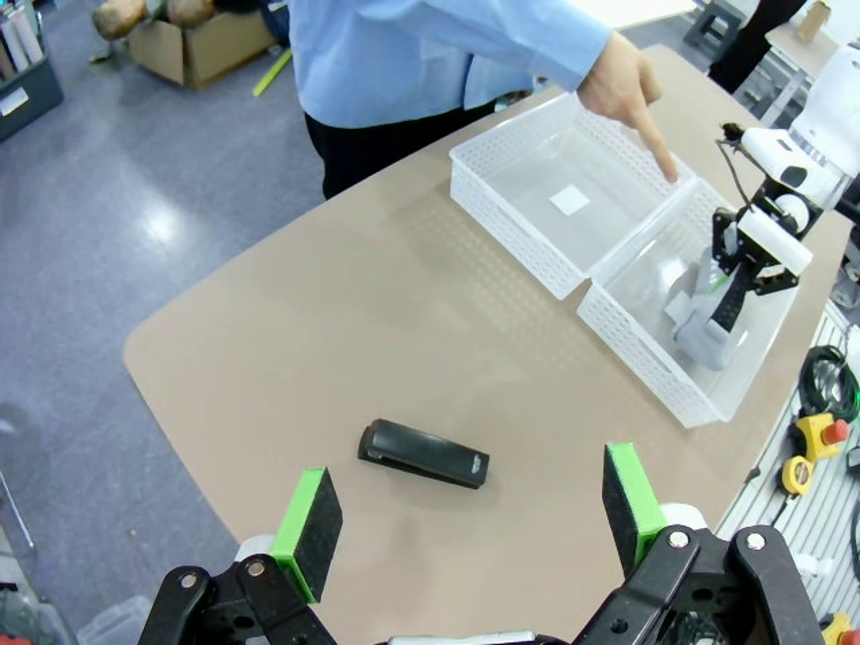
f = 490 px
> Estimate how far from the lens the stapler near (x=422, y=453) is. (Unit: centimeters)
41.2 cm
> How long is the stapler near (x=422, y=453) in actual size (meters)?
0.116 m
